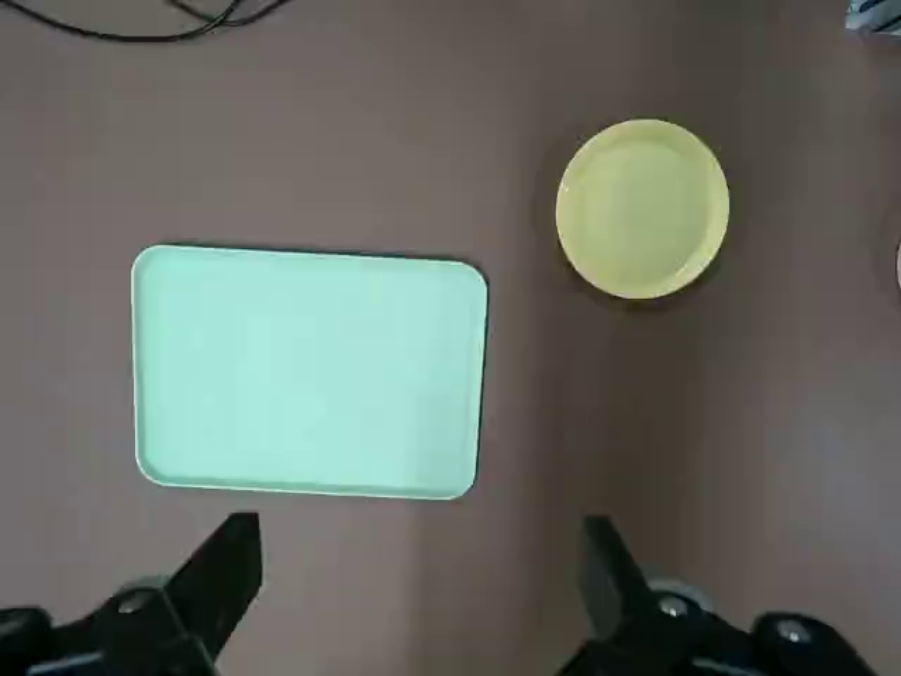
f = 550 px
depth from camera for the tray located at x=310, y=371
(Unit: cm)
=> 60.7cm.
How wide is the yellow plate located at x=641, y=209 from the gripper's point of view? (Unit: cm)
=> I'd say 19.1cm.
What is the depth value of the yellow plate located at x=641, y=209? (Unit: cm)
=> Estimated at 59.0cm.
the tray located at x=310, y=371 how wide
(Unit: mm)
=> Around 271mm across.
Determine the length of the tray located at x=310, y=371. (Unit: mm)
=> I'd put the tray located at x=310, y=371 at 389mm.
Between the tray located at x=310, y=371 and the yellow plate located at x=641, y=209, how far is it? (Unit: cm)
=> About 40.3cm, straight-line.
